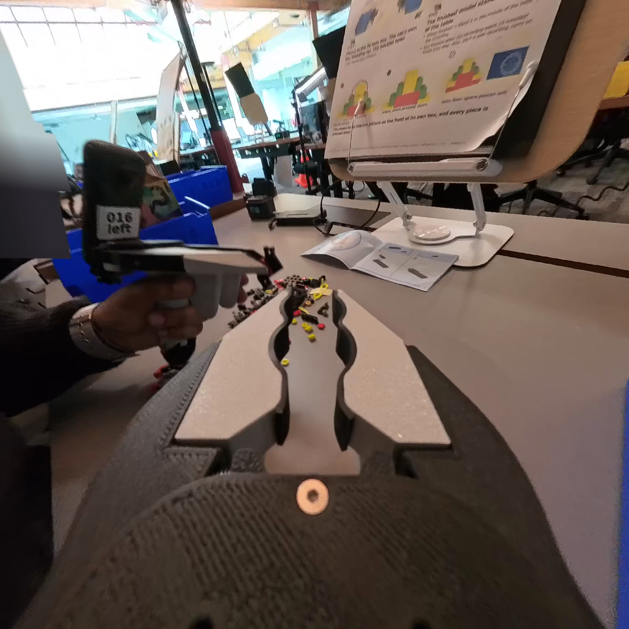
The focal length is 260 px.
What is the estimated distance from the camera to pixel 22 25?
3.923 m

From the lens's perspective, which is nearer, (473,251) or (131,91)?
(473,251)

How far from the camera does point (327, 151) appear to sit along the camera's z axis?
46.0 centimetres

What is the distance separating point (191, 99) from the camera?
15.530ft

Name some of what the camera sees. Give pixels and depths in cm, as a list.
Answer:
- open booklet (381, 260): 44.4 cm
- white stand (442, 235): 46.3 cm
- instruction sheet (425, 78): 33.5 cm

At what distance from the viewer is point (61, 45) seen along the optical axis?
4.191 meters

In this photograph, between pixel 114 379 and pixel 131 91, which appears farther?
pixel 131 91

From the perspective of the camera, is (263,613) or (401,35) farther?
(401,35)

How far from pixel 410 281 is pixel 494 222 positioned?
0.843 feet

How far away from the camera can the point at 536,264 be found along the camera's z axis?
371mm

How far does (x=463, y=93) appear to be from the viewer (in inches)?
12.19

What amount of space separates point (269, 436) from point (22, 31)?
7198mm

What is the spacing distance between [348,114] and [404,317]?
342 mm

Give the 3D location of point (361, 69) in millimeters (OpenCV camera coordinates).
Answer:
(71, -369, 398)

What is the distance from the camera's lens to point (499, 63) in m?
0.284

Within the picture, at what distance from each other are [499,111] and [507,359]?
0.268 m

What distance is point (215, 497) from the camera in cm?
4.9

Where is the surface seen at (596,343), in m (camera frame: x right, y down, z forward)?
(0.271, 0.028, 0.254)
